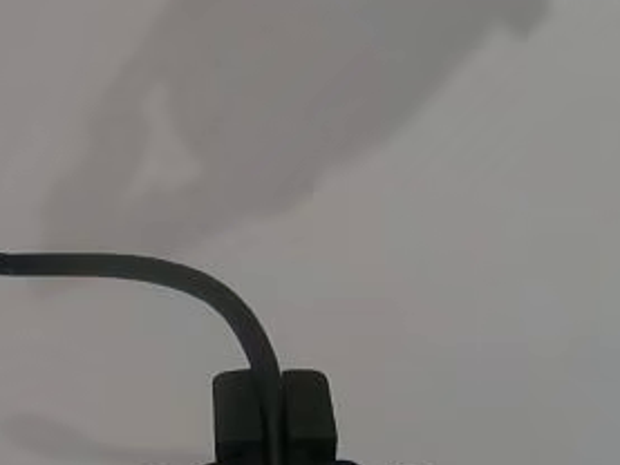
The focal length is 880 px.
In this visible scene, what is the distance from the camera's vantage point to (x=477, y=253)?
0.28 m

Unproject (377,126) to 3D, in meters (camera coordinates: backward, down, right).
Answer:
(-0.318, -0.037, 0.023)

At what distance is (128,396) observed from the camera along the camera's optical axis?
1.042 feet

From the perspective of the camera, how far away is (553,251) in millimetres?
275

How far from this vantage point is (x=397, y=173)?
0.31 m

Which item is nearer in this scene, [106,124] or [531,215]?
[531,215]

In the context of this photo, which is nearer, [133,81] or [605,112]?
[605,112]

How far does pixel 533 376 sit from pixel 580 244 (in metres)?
0.04

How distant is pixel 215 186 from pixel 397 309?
93 millimetres

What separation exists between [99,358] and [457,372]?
0.14 metres

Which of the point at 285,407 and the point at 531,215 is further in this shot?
the point at 531,215

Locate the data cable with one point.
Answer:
[130, 271]

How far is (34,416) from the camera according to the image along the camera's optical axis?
33.3 cm

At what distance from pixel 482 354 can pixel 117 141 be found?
7.30 inches

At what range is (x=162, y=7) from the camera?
1.287ft

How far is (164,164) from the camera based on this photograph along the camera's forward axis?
1.166 ft

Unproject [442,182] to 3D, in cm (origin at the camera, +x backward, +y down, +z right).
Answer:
(-29.9, -1.6, 4.3)

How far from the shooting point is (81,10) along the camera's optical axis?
420 millimetres
